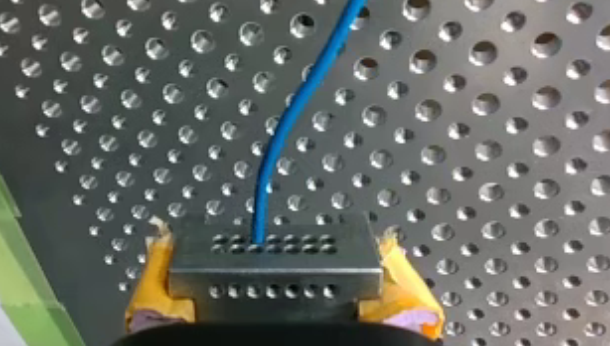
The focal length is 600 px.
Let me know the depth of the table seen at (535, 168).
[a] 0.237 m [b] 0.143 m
[a]
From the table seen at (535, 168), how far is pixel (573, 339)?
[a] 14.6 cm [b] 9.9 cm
[b]
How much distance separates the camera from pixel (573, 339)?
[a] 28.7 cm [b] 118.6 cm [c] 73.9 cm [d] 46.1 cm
[a]
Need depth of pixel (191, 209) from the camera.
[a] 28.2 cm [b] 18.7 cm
[a]
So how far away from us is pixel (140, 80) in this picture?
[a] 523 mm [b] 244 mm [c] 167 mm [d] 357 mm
[b]
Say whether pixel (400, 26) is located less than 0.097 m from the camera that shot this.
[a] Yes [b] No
[b]
